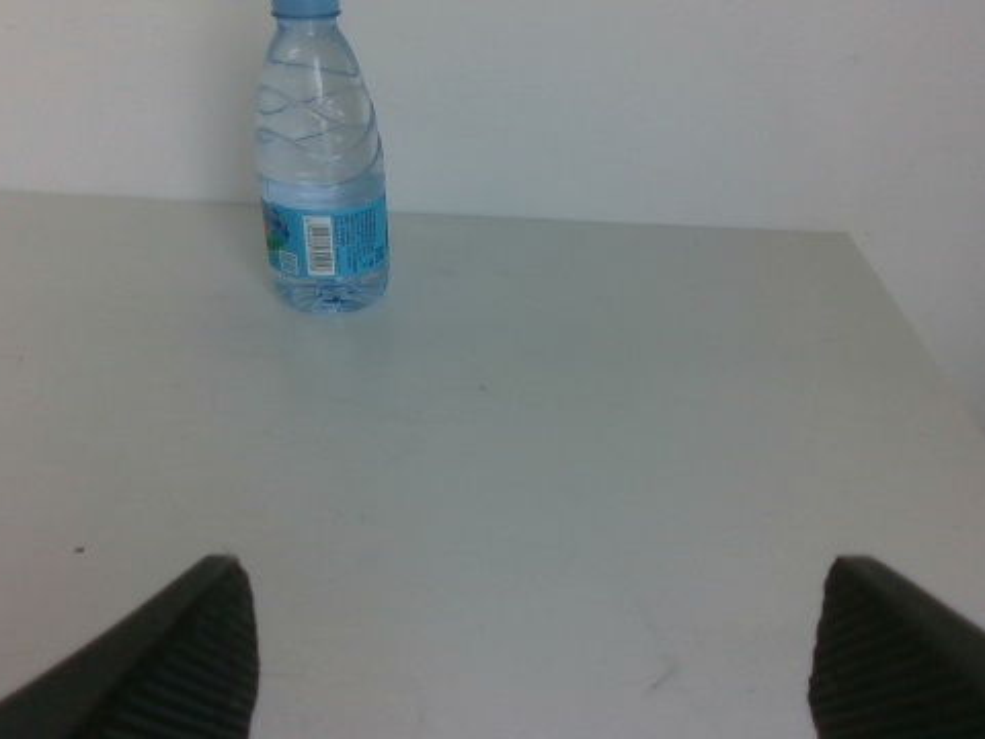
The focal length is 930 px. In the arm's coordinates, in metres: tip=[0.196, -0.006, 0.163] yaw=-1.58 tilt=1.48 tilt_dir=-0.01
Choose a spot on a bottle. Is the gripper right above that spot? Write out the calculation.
Bottle: at (317, 126)
Going straight down, the gripper lands: below the image
Offset right in the image: about -0.095 m
Offset up in the image: about 0.385 m
Image right, in the arm's axes = (cos(yaw), sin(yaw)) = (cos(-1.58), sin(-1.58)) = (-0.009, -1.000)
Image up, in the arm's axes = (-sin(yaw), cos(yaw)) = (1.000, -0.009)
Move = offset right * image right + offset up * image up = -0.095 * (-0.009, -1.000) + 0.385 * (1.000, -0.009) = (0.386, 0.092) m
New position = tip + move = (0.196, -0.006) + (0.386, 0.092) = (0.582, 0.086) m
Distance to move = sqrt(0.386^2 + 0.092^2) = 0.397 m
Lined up (within 0.02 m)? 0.397 >= 0.02, so no
